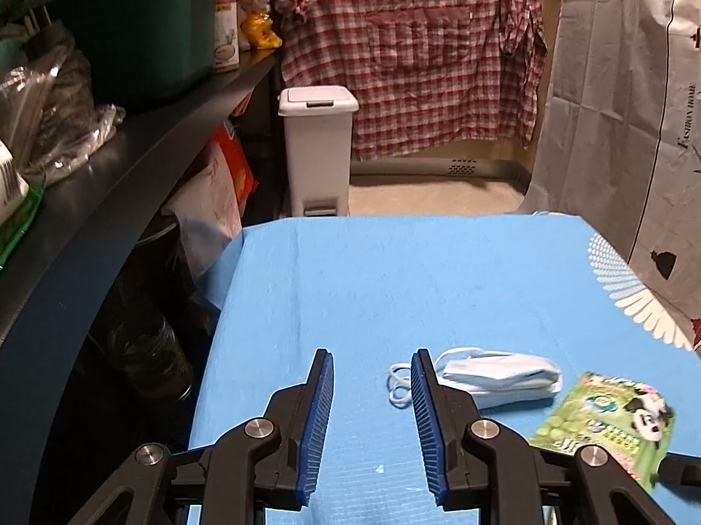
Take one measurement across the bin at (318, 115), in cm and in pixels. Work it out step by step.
Actual size ≈ 16.4 cm
Edge pixels: (286, 151), (350, 150)
Size in the image = √((350 − 286)² + (151 − 150)²) = 64 px
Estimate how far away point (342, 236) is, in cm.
39.8
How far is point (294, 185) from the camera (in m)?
0.930
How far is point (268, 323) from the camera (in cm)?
29.4
